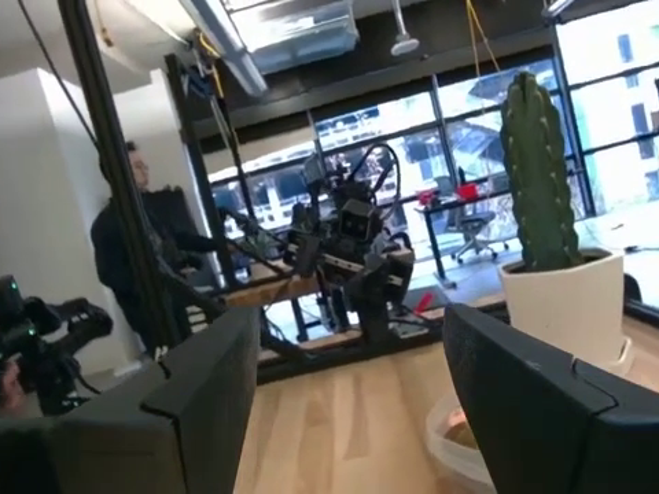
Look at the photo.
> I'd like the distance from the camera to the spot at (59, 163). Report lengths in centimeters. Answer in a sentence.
Measured from the camera, the spot at (59, 163) is 356.8 centimeters away.
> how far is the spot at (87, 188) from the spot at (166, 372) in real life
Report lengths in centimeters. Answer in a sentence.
In the real scene, the spot at (166, 372) and the spot at (87, 188) are separated by 419.0 centimeters, point to point.
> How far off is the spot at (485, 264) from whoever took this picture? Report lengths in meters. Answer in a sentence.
The spot at (485, 264) is at a depth of 4.551 meters.
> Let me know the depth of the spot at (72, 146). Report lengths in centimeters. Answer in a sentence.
Relative to the camera, the spot at (72, 146) sits at a depth of 363.5 centimeters.
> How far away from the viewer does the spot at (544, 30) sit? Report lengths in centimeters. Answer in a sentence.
In camera coordinates, the spot at (544, 30) has a depth of 438.8 centimeters.
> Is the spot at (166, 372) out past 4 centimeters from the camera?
yes
